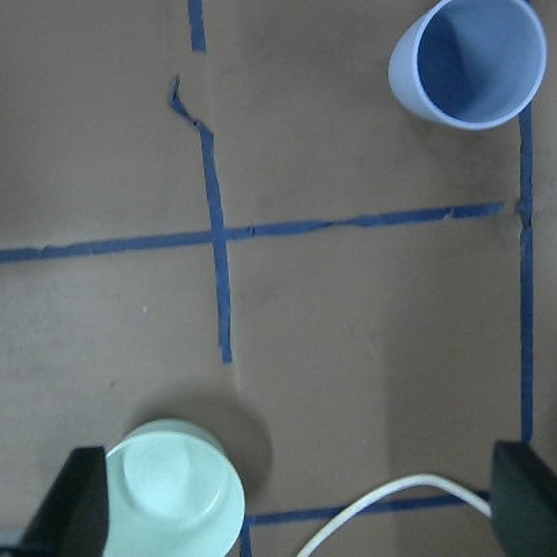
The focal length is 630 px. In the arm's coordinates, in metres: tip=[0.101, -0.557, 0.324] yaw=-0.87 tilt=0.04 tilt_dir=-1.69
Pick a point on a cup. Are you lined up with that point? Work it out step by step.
Cup: pixel (469, 66)
Spot straight below the gripper: (256, 256)
Offset right in the image ≈ 0.153 m
Offset up in the image ≈ 0.138 m
Image right, in the arm's axes = (cos(yaw), sin(yaw)) = (cos(-0.87), sin(-0.87)) = (0.645, -0.764)
Image up, in the arm's axes = (-sin(yaw), cos(yaw)) = (0.764, 0.645)
Move = offset right × image right + offset up × image up = 0.153 × (0.645, -0.764) + 0.138 × (0.764, 0.645) = (0.204, -0.028) m
New position = tip + move = (0.101, -0.557) + (0.204, -0.028) = (0.305, -0.585) m
Length of the move = √(0.204² + (-0.028)²) = 0.206 m
Lined up (within 0.02 m)? 0.206 ≥ 0.02, so no
